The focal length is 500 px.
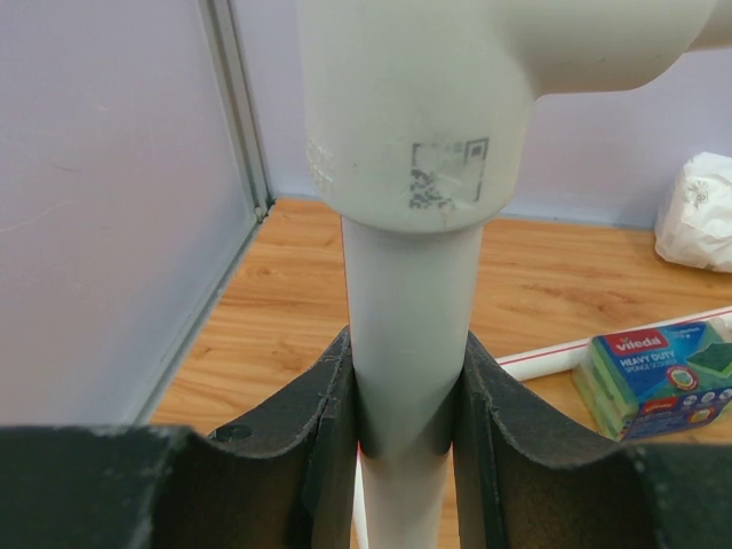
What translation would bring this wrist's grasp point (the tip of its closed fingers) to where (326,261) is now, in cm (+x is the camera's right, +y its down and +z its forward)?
(-5.9, -3.5, 45.3)

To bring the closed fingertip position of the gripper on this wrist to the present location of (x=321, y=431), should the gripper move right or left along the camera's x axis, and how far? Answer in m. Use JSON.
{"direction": "left", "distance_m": 0.020}

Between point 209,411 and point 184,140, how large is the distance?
29.5 cm

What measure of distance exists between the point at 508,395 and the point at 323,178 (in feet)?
0.177

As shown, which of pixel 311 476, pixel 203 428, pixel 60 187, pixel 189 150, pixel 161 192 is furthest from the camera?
pixel 189 150

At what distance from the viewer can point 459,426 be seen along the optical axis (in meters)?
0.121

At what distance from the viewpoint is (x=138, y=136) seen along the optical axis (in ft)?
1.603

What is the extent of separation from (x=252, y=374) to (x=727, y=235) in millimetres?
510

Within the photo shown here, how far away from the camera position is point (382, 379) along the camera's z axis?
0.329 feet

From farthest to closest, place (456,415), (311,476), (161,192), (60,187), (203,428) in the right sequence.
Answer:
1. (161,192)
2. (203,428)
3. (60,187)
4. (456,415)
5. (311,476)

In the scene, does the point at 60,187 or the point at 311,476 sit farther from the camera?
the point at 60,187

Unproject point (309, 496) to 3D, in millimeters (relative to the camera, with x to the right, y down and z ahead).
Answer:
(-7, 28, 63)

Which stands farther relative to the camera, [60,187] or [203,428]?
[203,428]

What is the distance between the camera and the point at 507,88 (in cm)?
6.0

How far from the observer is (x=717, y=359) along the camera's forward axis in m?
0.382

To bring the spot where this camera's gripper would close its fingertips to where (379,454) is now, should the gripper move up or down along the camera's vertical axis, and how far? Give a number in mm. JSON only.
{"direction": "down", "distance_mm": 25}

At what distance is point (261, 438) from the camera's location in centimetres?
7.3

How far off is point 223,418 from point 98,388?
11.9 centimetres

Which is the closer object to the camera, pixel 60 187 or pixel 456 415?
pixel 456 415

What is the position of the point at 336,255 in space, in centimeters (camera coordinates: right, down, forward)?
(-3.4, -2.3, 60.9)

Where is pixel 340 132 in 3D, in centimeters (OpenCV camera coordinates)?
(-0.3, -1.9, 6.5)

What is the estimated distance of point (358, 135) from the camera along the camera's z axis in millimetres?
64

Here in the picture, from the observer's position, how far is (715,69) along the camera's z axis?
0.504 meters

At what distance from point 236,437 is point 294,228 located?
589mm

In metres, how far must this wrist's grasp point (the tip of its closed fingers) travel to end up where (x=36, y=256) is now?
0.355

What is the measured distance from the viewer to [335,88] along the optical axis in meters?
0.063

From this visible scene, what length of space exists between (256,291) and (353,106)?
522 millimetres
